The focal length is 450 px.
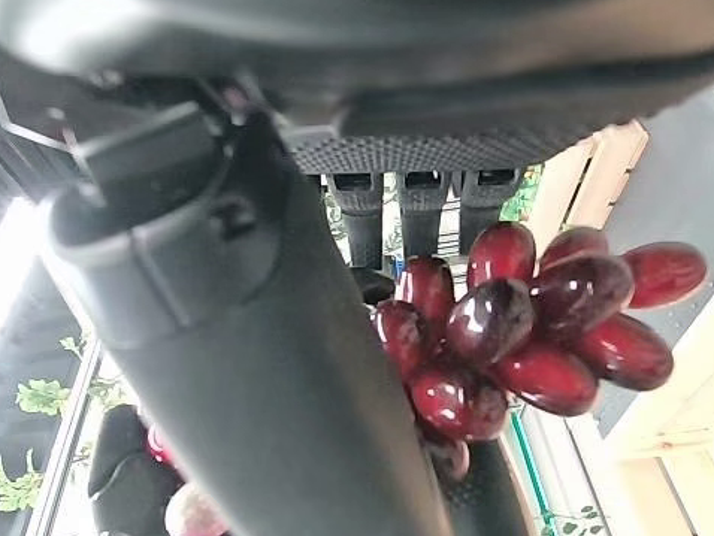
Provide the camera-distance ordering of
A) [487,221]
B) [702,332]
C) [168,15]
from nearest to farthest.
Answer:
[168,15]
[487,221]
[702,332]

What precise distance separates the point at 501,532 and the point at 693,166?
617 mm

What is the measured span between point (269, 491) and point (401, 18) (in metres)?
0.060

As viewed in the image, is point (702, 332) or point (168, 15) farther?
point (702, 332)

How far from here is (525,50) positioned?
0.155ft

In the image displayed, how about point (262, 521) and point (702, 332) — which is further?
point (702, 332)

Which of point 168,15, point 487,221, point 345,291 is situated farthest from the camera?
point 487,221

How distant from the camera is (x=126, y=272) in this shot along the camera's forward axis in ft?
0.169

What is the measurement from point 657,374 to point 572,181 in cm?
64.0

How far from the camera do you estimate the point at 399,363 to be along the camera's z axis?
12.2cm

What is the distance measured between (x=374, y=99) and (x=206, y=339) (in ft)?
0.115

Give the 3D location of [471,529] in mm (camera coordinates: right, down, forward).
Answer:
(38, 87, 143)

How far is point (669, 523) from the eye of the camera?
0.531m

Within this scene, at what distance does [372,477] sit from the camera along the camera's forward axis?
6.7 centimetres

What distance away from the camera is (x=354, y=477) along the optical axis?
6.5cm

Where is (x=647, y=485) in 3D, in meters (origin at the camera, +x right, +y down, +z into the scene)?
(0.379, 0.285, 0.563)

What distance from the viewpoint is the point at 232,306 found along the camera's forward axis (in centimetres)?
5.5

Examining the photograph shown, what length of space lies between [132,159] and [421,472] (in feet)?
0.216

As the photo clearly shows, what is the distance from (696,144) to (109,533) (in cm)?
70.3

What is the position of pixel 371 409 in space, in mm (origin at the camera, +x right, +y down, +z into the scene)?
(2, 22, 67)

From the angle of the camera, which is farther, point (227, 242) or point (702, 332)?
point (702, 332)

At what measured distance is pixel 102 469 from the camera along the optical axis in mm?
157

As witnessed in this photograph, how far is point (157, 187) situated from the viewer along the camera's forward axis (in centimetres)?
5.3
